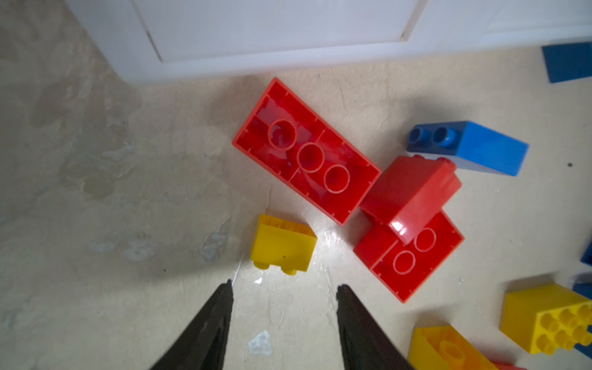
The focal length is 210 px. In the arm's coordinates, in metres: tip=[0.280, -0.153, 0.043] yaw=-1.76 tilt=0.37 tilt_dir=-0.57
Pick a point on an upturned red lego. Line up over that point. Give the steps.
Upturned red lego: at (306, 151)
Where the gripper would land: (279, 273)
Error right in the picture ≈ 0.013 m
Error up in the picture ≈ 0.061 m
Picture right, in the arm's axes = (cos(yaw), sin(yaw)) = (cos(-1.76), sin(-1.76)) = (-0.188, -0.982)
Picture up, in the arm's axes = (-sin(yaw), cos(yaw)) = (0.982, -0.188)
Move = error right × picture right + error up × picture up = 0.013 × (-0.188, -0.982) + 0.061 × (0.982, -0.188) = (0.057, -0.024) m
Goal = tip + move = (0.280, -0.153) + (0.057, -0.024) = (0.337, -0.177) m
Distance to move = √(0.057² + (-0.024)²) = 0.062 m
Lined up already (within 0.02 m)? 0.062 ≥ 0.02, so no
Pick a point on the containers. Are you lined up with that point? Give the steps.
Containers: at (256, 31)
Where the gripper would land: (279, 273)
Error right in the picture ≈ -0.011 m
Error up in the picture ≈ 0.100 m
Picture right, in the arm's axes = (cos(yaw), sin(yaw)) = (cos(-1.76), sin(-1.76)) = (-0.188, -0.982)
Picture up, in the arm's axes = (-sin(yaw), cos(yaw)) = (0.982, -0.188)
Move = error right × picture right + error up × picture up = -0.011 × (-0.188, -0.982) + 0.100 × (0.982, -0.188) = (0.100, -0.008) m
Goal = tip + move = (0.280, -0.153) + (0.100, -0.008) = (0.380, -0.161) m
Distance to move = √(0.100² + (-0.008)²) = 0.100 m
Lined up (within 0.02 m)? 0.100 ≥ 0.02, so no
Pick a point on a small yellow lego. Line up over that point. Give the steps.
Small yellow lego: at (283, 244)
Where the gripper would land: (279, 273)
Error right in the picture ≈ 0.002 m
Error up in the picture ≈ 0.017 m
Picture right, in the arm's axes = (cos(yaw), sin(yaw)) = (cos(-1.76), sin(-1.76)) = (-0.188, -0.982)
Picture up, in the arm's axes = (-sin(yaw), cos(yaw)) = (0.982, -0.188)
Move = error right × picture right + error up × picture up = 0.002 × (-0.188, -0.982) + 0.017 × (0.982, -0.188) = (0.016, -0.005) m
Goal = tip + move = (0.280, -0.153) + (0.016, -0.005) = (0.296, -0.158) m
Distance to move = √(0.016² + (-0.005)²) = 0.017 m
Lined up already (within 0.02 m)? 0.017 < 0.02, so yes
